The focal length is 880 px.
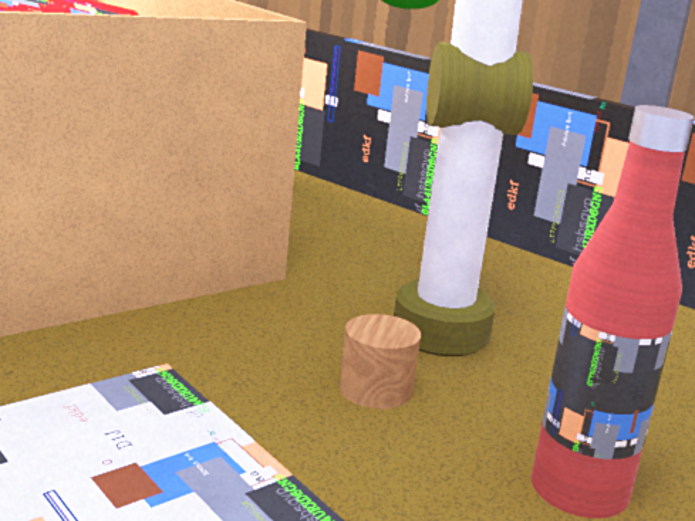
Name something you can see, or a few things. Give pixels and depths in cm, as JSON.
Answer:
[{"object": "bottle", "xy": [616, 330], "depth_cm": 45.4}, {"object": "cylinder", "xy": [380, 361], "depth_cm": 57.5}]

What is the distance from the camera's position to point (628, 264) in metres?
0.446

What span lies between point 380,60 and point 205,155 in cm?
58.1

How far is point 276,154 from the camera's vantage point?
0.720m

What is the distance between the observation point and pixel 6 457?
1.667ft

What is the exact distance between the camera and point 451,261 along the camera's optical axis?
651 millimetres

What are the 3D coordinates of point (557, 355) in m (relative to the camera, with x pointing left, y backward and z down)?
(-0.119, -0.491, 0.054)

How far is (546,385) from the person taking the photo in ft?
2.090

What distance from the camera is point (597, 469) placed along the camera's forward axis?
0.485 metres

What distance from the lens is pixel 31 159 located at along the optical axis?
602 mm

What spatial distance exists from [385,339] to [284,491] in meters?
0.128

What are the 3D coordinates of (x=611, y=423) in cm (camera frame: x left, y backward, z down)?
(-14.5, -47.3, 9.0)

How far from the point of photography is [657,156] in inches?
17.05

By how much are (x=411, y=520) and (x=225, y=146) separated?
1.095 ft
